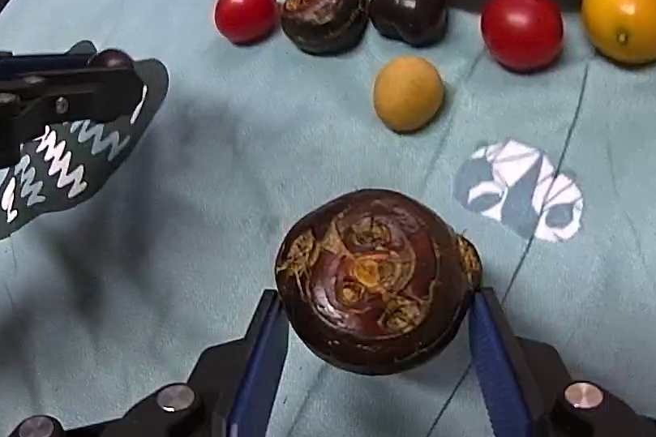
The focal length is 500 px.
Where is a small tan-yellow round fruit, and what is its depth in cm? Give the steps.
Location: (409, 83)
Edge pixels: (378, 116), (436, 69)
Size in pixels = sqrt((436 - 378)**2 + (116 - 69)**2) = 75 px
Actual size ~ 2.6 cm
Distance = focal length * actual size / size in pixels = 500 * 2.6 / 75 = 17.3 cm
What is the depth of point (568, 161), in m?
0.16
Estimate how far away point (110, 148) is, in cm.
22.7
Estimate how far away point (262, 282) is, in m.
0.17
